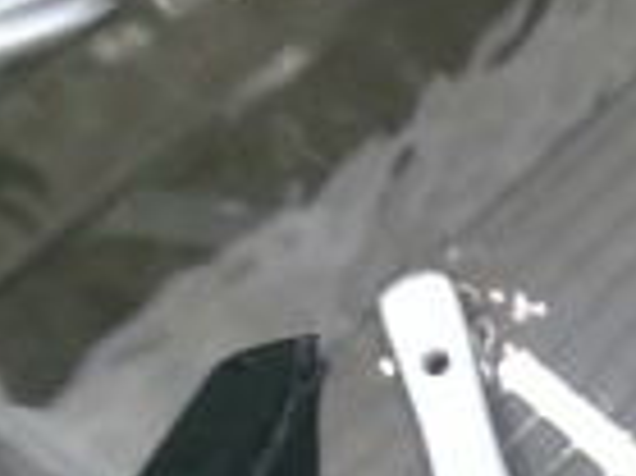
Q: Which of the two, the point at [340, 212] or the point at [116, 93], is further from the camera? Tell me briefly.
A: the point at [116, 93]
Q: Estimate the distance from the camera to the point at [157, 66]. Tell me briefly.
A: 309 millimetres, roughly.
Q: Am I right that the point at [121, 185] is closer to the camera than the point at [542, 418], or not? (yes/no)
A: no
